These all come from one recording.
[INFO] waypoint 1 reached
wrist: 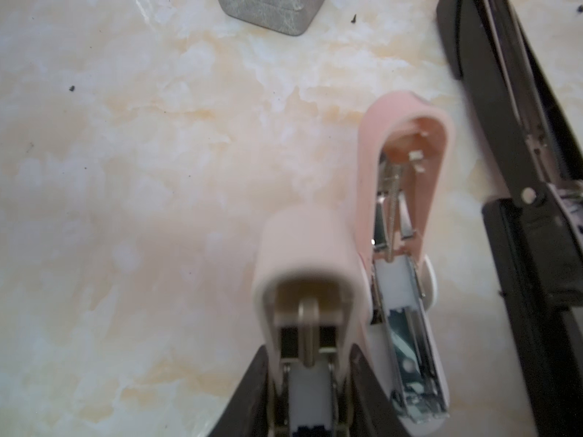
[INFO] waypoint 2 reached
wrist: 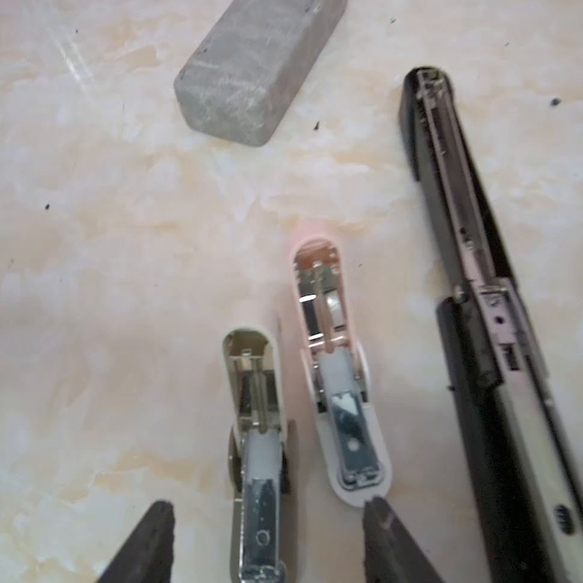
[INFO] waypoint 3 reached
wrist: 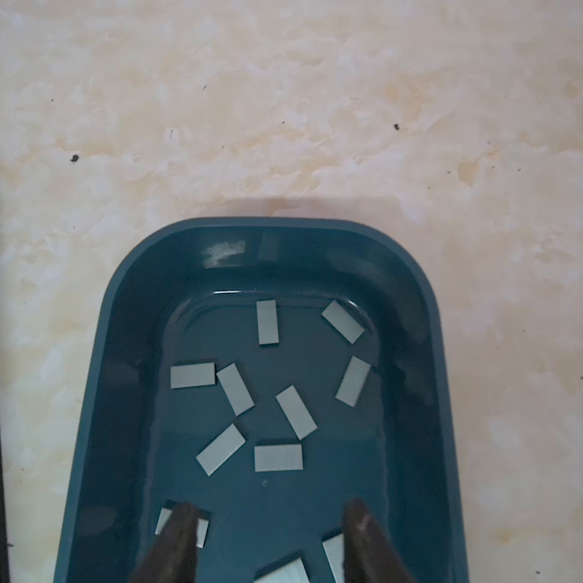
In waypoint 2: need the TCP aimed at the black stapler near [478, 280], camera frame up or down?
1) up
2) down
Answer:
1)
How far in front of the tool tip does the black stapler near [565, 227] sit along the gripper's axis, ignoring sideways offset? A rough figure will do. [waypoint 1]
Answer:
0.02 m
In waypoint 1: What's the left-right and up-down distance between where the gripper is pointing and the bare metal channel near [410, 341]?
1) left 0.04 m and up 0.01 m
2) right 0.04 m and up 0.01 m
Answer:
2)
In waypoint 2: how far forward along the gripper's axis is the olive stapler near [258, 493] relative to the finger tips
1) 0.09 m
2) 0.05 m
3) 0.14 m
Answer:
2)
